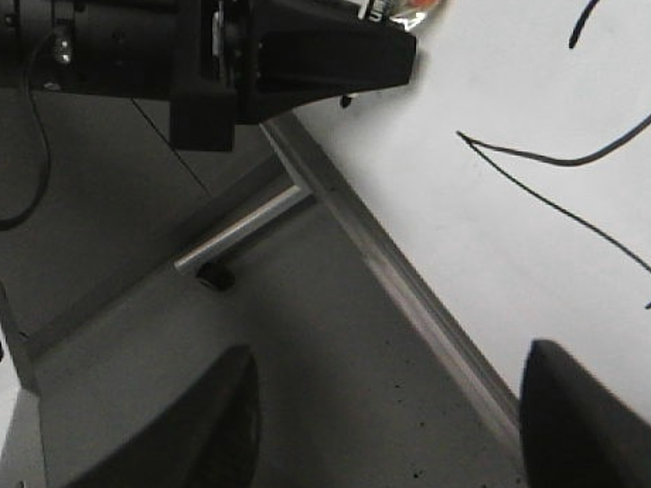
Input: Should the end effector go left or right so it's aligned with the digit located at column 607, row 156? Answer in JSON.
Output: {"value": "right"}
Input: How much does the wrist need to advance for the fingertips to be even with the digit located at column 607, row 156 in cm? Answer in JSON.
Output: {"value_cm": 12.3}
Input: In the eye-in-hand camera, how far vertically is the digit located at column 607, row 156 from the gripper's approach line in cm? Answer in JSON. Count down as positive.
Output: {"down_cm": -0.5}
